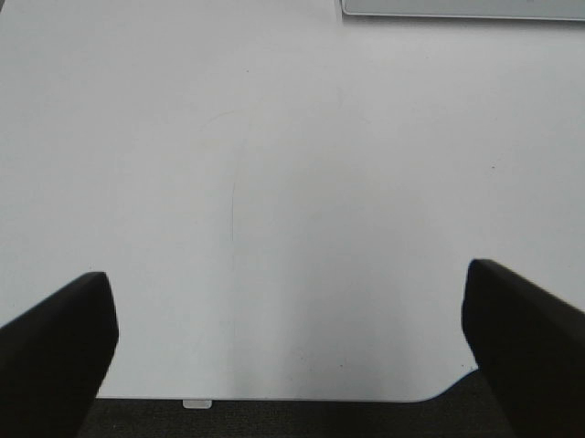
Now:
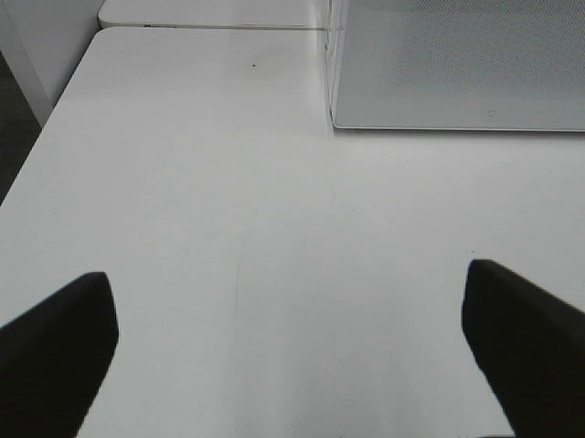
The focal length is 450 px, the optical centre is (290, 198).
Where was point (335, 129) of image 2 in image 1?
[345, 15]
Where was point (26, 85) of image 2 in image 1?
out of view
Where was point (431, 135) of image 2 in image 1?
[456, 21]
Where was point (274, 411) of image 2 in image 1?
[271, 339]
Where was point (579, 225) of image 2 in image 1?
out of view
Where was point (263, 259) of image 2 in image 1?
[258, 174]
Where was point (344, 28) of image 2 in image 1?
out of view
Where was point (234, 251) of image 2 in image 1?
[225, 164]
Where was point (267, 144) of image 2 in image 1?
[261, 31]
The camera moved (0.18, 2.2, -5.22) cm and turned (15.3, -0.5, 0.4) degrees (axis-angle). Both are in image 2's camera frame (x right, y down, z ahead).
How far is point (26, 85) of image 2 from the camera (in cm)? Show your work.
Same point in image 1: out of view, so can't triangulate
Estimated depth ≈ 55.1 cm
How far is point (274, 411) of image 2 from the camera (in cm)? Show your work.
Same point in image 1: (271, 339)
Lens distortion: small
Without the rotation = (271, 339) rotated by (-15.3, 0.5, -0.4) degrees = (274, 487)
Parallax in y = 487 − 411 = 76 px
Pixels from centre = 487 − 198 = 289 px
Depth = (focal length × move down − pixels from centre × move ahead) / parallax = (450 × 2.2 − 289 × (-5.22)) / 76 = (990 − (-1508.58)) / 76 = 2498.58 / 76 = 32.9 cm
